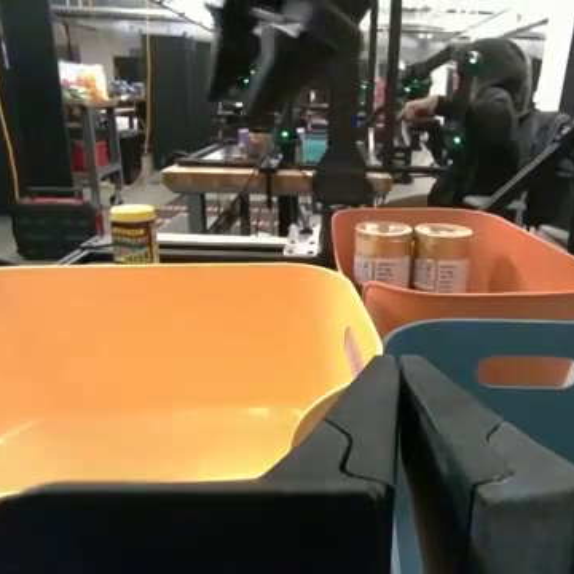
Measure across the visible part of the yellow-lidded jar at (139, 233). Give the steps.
True size ≈ 4.8 cm
Opposite edges: (112, 235), (154, 232)
Size in pixels = √((154 − 112)² + (235 − 232)²) = 42 px
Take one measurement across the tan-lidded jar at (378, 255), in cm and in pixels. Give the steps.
True size ≈ 5.9 cm
Opposite edges: (354, 255), (410, 255)
Size in pixels = 410 − 354 = 56 px
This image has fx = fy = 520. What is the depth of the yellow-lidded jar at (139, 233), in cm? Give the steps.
Depth = focal length × true size ÷ size in pixels = 520 × 4.8 ÷ 42 = 59.4 cm
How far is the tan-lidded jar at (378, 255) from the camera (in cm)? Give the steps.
Depth = focal length × true size ÷ size in pixels = 520 × 5.9 ÷ 56 = 54.8 cm
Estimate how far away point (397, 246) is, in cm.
53.0
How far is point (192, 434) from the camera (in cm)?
37.7
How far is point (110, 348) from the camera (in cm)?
37.1
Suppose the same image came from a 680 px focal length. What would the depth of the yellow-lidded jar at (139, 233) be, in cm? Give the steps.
Depth = focal length × true size ÷ size in pixels = 680 × 4.8 ÷ 42 = 77.7 cm
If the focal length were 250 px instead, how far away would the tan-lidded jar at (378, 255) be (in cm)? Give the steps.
Depth = focal length × true size ÷ size in pixels = 250 × 5.9 ÷ 56 = 26.3 cm
